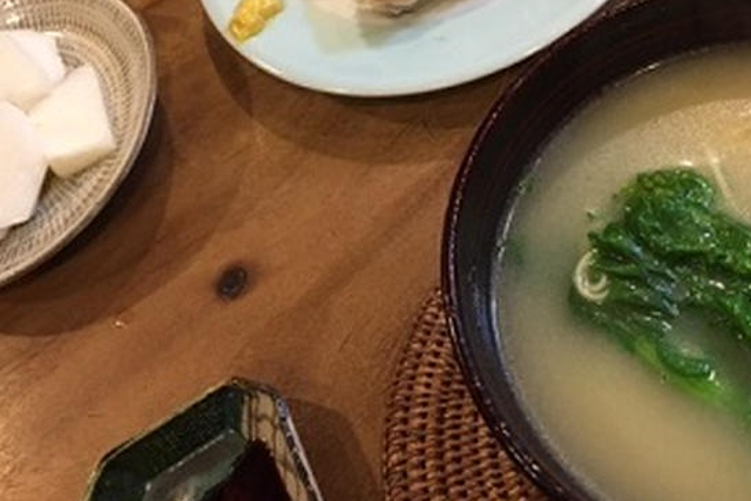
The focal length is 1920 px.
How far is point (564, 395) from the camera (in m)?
0.63
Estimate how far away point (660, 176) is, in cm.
65.6
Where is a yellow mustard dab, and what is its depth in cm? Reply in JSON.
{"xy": [253, 14], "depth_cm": 84.3}
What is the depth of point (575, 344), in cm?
64.0
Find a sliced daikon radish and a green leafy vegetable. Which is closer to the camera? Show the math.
Sliced daikon radish: pixel (74, 123), depth ≈ 82.5 cm
Green leafy vegetable: pixel (710, 289), depth ≈ 63.7 cm
Compare the depths: 63.7 < 82.5
Closer to the camera: green leafy vegetable
